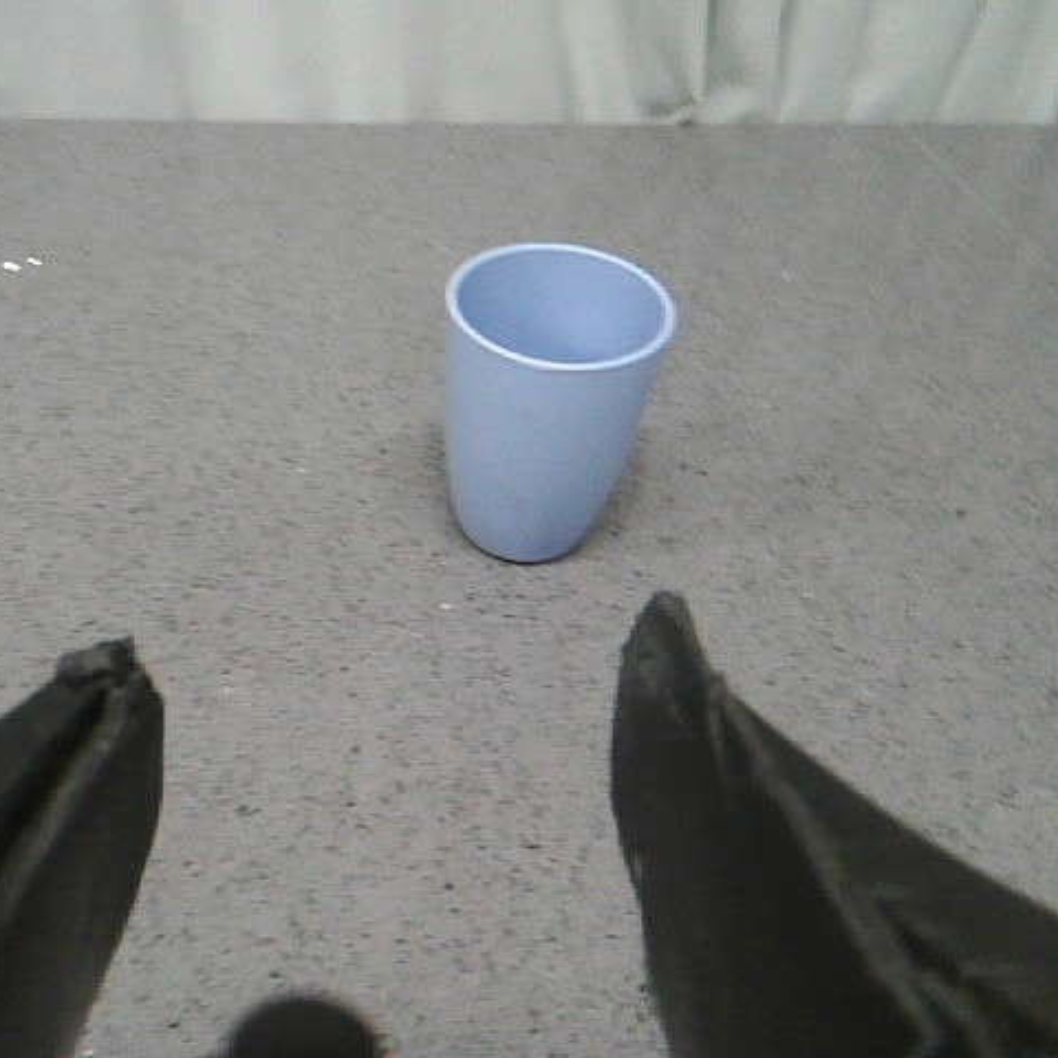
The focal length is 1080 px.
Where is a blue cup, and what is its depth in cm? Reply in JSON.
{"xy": [558, 329], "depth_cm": 41.9}
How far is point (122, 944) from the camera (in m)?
0.31
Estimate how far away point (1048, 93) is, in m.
0.78
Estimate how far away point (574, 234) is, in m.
0.63
